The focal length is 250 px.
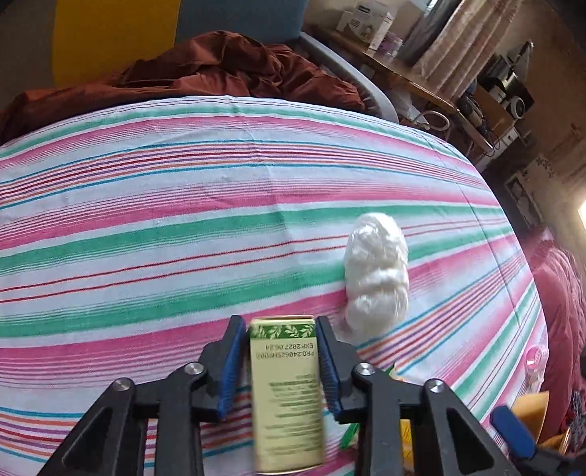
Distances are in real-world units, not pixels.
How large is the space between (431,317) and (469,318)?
0.068 metres

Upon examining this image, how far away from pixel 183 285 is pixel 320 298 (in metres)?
0.083

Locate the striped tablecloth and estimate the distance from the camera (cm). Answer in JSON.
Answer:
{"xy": [165, 238], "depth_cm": 13.4}

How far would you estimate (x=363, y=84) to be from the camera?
45.3 cm

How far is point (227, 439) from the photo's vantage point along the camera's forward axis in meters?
0.089

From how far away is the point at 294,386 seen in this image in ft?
0.283

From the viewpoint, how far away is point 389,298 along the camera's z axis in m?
0.127

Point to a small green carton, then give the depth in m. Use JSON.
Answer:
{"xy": [286, 393], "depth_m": 0.084}

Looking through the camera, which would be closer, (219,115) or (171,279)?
(171,279)

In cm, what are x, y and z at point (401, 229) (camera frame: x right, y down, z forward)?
(10.1, -0.9, 21.3)

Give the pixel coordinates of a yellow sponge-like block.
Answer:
[531,411]

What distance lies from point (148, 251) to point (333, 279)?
118mm

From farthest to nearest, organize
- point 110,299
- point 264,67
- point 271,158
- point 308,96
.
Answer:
point 308,96, point 264,67, point 271,158, point 110,299

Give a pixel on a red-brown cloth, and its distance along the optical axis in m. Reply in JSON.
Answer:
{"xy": [212, 71], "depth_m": 0.302}

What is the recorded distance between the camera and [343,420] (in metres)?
0.061

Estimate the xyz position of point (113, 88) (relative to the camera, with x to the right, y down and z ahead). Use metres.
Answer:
(-0.196, -0.175, 0.182)

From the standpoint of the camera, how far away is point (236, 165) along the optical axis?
0.182 m

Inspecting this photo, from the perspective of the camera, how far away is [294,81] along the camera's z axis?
41.0cm

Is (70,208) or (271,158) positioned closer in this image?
(70,208)

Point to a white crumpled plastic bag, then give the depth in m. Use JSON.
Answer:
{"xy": [376, 274], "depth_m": 0.129}

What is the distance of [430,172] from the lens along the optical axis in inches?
12.09

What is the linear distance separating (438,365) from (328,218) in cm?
15.1
